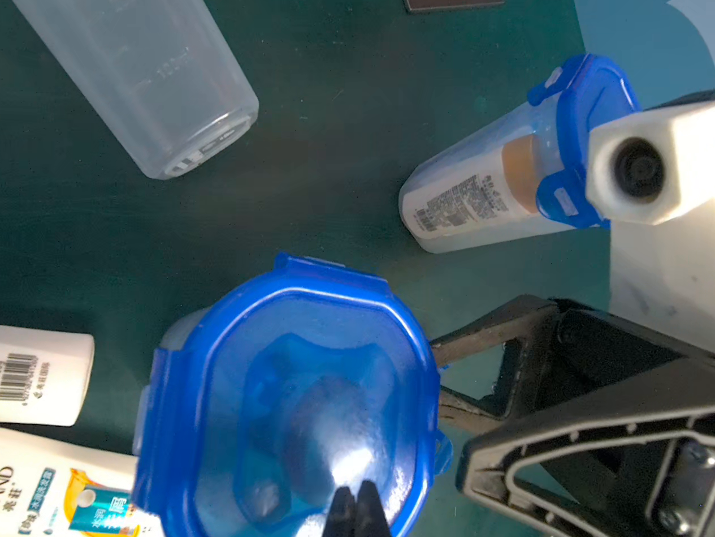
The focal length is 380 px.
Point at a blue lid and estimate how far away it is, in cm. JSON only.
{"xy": [292, 399], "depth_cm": 9.8}
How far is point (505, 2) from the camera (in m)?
0.39
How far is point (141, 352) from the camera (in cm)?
20.5
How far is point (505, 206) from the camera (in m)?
0.23
